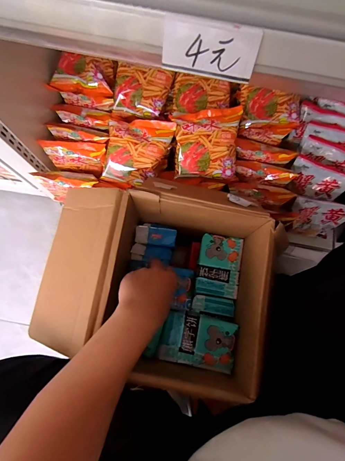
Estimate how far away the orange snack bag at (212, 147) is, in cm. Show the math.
Opposite edges: (207, 109), (207, 178)
Physical span ≈ 14.1 cm
Span in the image = 178 − 109 = 69 px
Focal length ≈ 270 px
Distance from the camera = focal length × physical span ÷ span in the image = 270 × 14.1 ÷ 69 = 55.2 cm
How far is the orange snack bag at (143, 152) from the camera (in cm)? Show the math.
Opposite edges: (101, 178), (175, 123)
Physical span ≈ 19.0 cm
Span in the image = √((175 − 101)² + (178 − 123)²) = 92 px
Distance from the camera = focal length × physical span ÷ span in the image = 270 × 19.0 ÷ 92 = 55.8 cm
